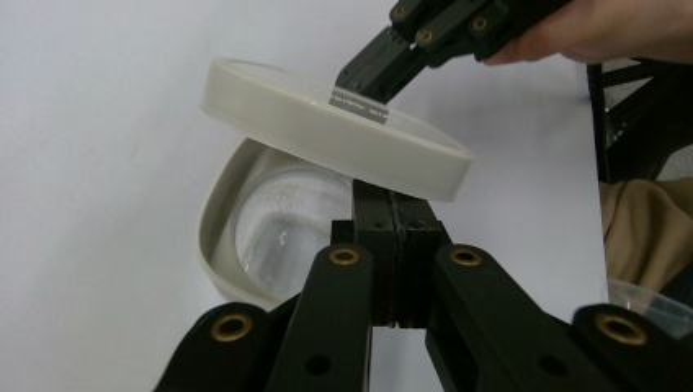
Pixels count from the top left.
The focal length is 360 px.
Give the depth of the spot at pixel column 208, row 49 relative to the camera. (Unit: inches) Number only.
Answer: 11.0
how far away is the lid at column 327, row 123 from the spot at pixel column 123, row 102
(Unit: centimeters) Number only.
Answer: 22.7
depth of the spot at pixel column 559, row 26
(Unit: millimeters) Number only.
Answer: 162
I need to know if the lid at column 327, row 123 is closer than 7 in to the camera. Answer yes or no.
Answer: Yes
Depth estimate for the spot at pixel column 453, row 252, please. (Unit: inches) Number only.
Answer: 3.1
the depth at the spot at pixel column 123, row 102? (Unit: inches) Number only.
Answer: 9.7
